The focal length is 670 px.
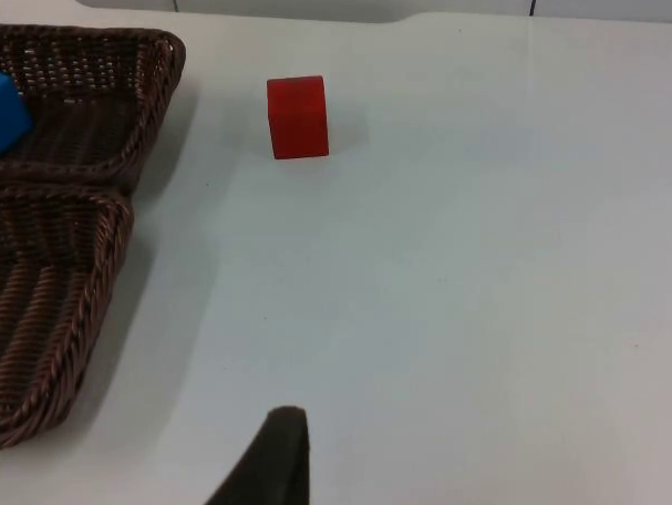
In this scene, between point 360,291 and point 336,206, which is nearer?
point 360,291

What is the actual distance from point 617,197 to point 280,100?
283 millimetres

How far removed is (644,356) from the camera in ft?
1.452

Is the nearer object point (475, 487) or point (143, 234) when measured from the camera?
point (475, 487)

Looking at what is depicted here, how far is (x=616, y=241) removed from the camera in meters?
0.510

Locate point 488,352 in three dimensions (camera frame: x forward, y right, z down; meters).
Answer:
(0.449, 0.102, 0.067)

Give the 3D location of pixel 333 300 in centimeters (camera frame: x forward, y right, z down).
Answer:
(48.3, -0.2, 3.5)

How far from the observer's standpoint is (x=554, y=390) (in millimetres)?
428

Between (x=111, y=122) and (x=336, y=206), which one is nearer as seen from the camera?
(x=336, y=206)

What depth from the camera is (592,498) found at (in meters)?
0.381

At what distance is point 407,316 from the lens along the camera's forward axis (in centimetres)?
47.1

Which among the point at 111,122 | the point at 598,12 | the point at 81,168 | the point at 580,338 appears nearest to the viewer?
the point at 580,338

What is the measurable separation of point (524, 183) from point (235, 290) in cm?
25.2

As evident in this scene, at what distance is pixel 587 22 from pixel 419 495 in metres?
0.546

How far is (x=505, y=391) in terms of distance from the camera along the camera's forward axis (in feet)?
1.408

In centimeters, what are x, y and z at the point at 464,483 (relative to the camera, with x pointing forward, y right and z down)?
(39.0, 7.4, 13.4)

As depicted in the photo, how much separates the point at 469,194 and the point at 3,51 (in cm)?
43.4

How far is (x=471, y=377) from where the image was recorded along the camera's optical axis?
1.433 feet

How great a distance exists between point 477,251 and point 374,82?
233 millimetres

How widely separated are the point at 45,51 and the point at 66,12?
7.06 inches

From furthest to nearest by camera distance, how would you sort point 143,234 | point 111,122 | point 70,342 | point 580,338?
point 111,122, point 143,234, point 580,338, point 70,342

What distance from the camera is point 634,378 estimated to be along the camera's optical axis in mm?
432

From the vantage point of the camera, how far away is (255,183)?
1.868 feet
